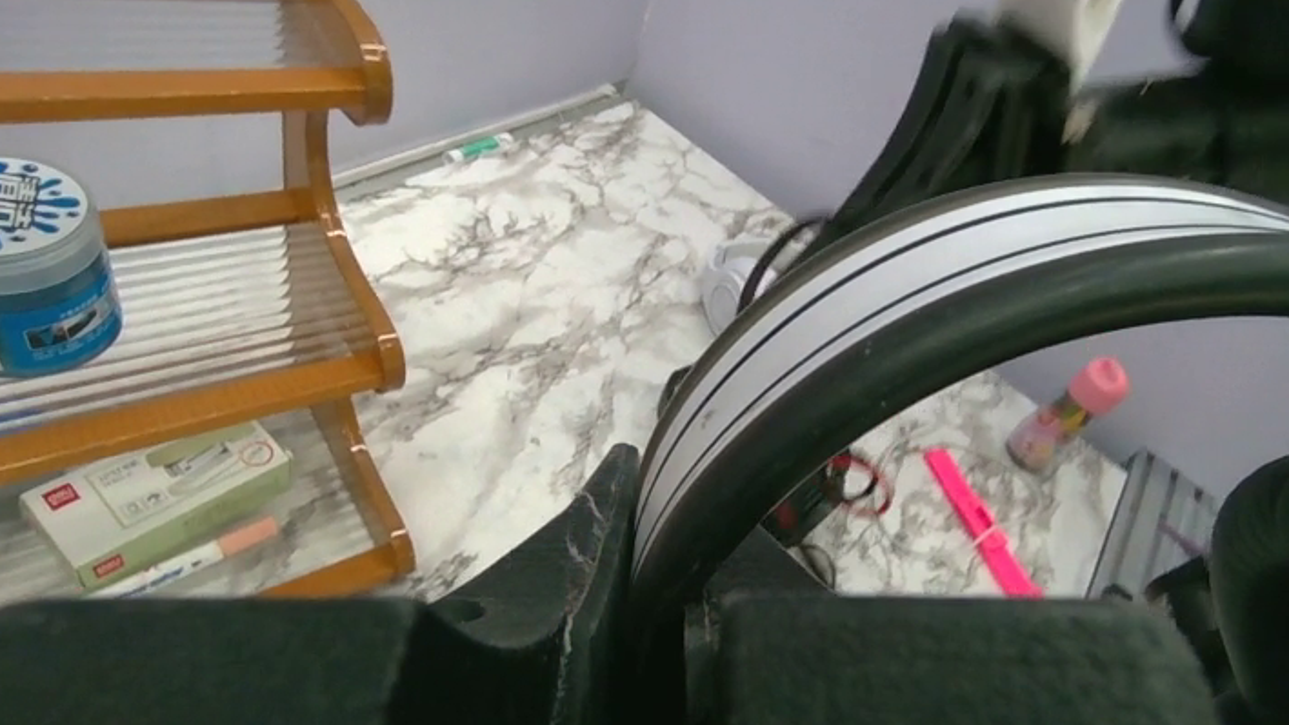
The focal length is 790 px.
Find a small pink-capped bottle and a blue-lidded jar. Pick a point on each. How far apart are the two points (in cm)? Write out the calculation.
Small pink-capped bottle: at (1069, 415), depth ~ 73.1 cm
Blue-lidded jar: at (6, 266), depth ~ 29.5 cm
Difference across the image ~ 61.2 cm
Depth difference = 73.1 - 29.5 = 43.6 cm
Distance = sqrt(difference across the image**2 + depth difference**2) = sqrt(61.2**2 + 43.6**2) = 75.1 cm
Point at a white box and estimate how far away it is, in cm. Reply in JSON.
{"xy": [171, 491], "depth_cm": 42.1}
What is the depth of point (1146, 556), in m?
0.74
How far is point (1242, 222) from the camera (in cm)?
8.1
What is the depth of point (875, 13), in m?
0.80
